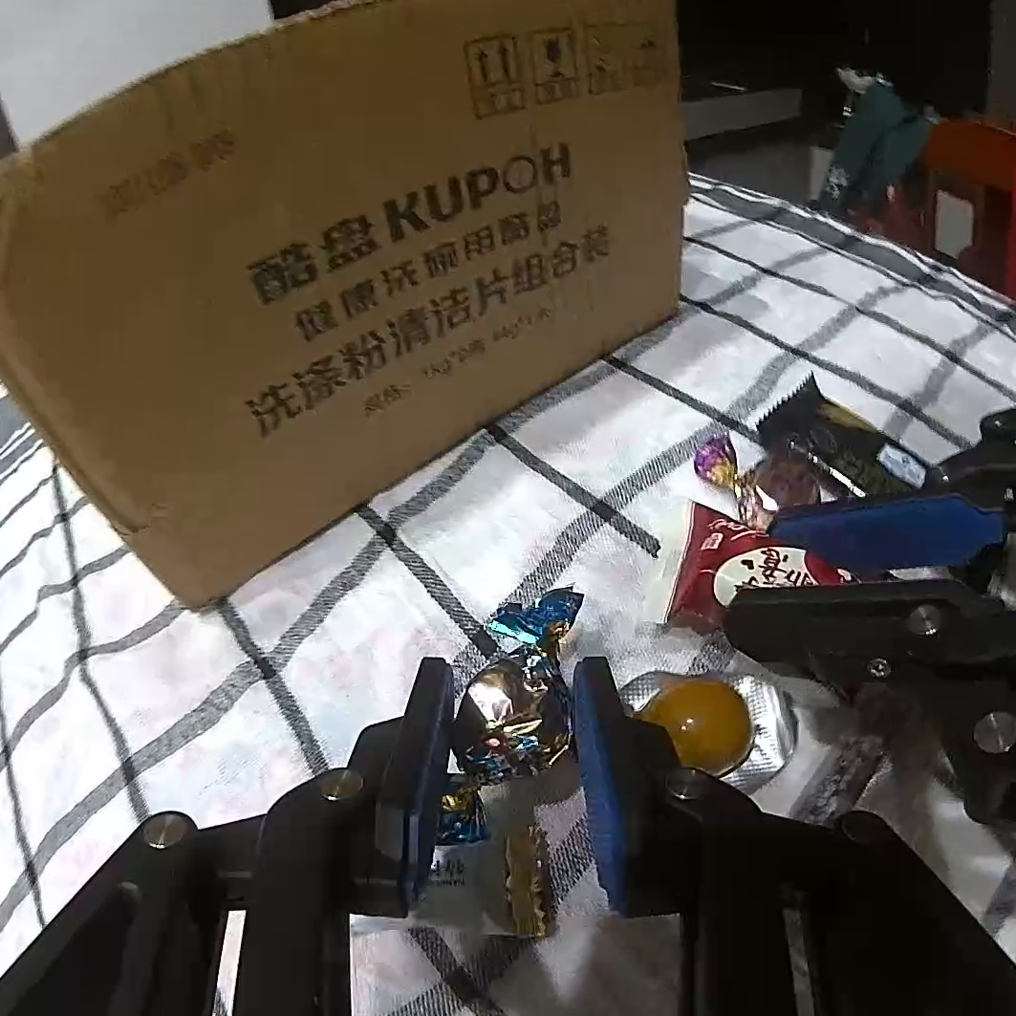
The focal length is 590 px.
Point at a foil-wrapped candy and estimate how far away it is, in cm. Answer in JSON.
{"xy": [516, 702], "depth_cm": 11.4}
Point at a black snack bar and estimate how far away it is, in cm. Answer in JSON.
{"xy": [808, 426], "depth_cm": 17.7}
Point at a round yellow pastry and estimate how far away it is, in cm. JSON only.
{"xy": [707, 720], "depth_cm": 12.1}
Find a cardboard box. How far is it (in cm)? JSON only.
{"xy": [309, 253], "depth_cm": 12.9}
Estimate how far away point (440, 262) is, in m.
0.154
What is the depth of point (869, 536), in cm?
11.6
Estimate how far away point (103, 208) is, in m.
0.089
